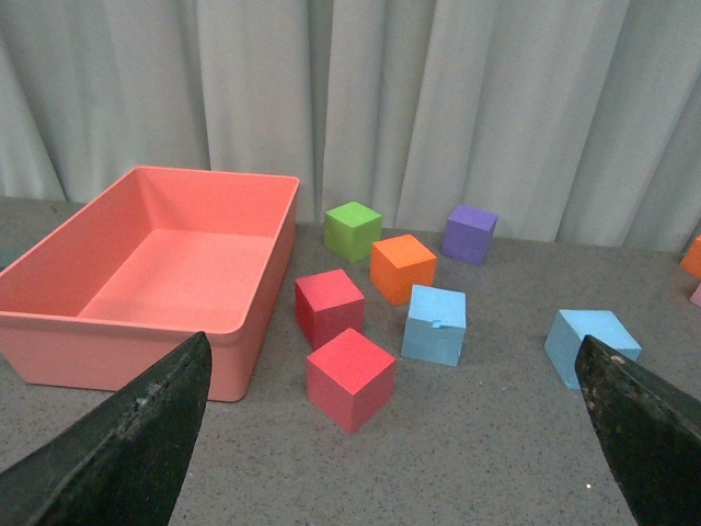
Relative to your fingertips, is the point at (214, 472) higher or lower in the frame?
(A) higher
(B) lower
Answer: B
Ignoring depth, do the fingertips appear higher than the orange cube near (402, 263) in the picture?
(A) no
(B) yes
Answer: A
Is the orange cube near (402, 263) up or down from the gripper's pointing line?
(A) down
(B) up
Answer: A
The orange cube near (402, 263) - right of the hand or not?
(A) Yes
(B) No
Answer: A
